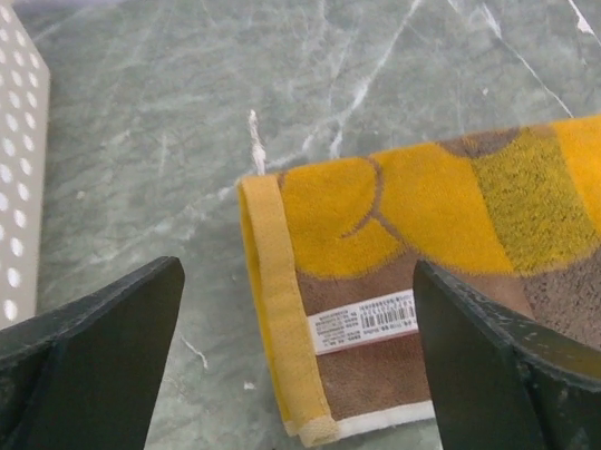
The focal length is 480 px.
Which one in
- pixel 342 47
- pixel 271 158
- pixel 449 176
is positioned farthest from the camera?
pixel 342 47

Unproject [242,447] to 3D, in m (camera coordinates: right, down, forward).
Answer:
(-0.023, 0.091, 0.198)

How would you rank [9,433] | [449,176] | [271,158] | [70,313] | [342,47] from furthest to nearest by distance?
[342,47], [271,158], [449,176], [70,313], [9,433]

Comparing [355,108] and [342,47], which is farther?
[342,47]

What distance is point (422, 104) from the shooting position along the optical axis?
10.86 inches

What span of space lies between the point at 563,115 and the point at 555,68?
3.7cm

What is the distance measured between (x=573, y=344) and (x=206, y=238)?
0.608ft

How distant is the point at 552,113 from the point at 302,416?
0.215 m

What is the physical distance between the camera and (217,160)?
26.4cm

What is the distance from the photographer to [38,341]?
85 mm

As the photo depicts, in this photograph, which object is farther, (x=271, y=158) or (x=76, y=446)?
(x=271, y=158)

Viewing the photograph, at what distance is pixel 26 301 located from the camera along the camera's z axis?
218mm

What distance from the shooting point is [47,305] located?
0.230 meters

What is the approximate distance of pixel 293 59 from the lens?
297mm

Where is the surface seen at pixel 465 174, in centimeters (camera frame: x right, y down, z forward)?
(8.3, -2.5, 23.7)

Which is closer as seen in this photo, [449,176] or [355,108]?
[449,176]

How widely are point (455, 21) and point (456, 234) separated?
0.161 m

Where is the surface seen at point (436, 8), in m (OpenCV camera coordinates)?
(0.091, -0.144, 0.313)

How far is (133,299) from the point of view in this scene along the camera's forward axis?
0.370ft

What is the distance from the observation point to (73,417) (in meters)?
0.086

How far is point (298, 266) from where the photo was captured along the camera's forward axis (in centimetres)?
21.7

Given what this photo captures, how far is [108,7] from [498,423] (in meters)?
0.349

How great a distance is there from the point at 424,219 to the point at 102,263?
0.159m
